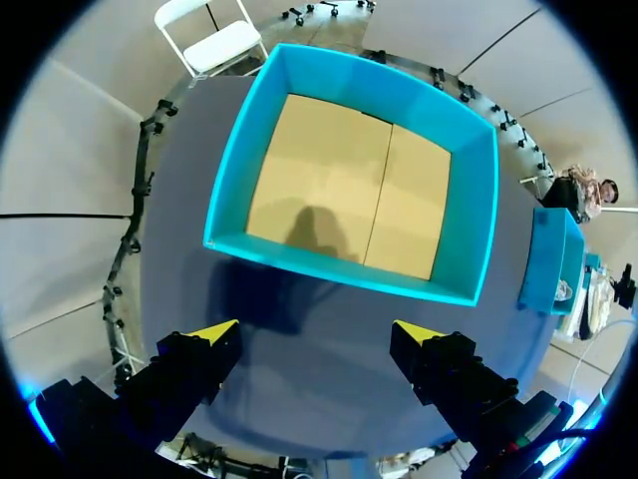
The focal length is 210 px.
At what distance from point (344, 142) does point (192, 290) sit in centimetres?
39.7

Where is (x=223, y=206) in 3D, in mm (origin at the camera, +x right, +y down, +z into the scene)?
(-110, -45, 228)

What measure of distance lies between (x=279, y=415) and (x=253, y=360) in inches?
7.24

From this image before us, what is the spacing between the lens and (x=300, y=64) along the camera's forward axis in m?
0.233

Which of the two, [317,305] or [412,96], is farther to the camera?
[317,305]

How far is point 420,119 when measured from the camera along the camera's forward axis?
29.7cm

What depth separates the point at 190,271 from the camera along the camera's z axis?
34.8 cm

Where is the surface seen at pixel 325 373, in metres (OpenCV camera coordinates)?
(0.017, 0.267, 0.378)

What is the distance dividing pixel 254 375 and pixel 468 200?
537 mm

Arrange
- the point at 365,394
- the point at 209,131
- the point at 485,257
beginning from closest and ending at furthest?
the point at 485,257, the point at 209,131, the point at 365,394

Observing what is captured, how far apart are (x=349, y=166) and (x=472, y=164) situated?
0.763ft

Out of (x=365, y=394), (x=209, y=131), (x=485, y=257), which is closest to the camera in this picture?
(x=485, y=257)

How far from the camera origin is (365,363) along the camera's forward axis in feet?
1.251

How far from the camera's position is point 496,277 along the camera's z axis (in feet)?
1.283

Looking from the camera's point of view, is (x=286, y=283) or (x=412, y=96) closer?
(x=412, y=96)

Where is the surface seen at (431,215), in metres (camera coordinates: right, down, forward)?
(0.220, -0.057, 0.364)

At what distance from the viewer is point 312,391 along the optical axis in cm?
38.0

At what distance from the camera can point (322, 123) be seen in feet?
1.109

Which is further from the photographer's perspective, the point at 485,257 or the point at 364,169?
the point at 364,169

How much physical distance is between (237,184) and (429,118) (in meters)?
0.333

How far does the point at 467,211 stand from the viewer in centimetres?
29.4

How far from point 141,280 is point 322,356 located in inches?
16.81

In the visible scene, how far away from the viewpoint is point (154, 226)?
337mm
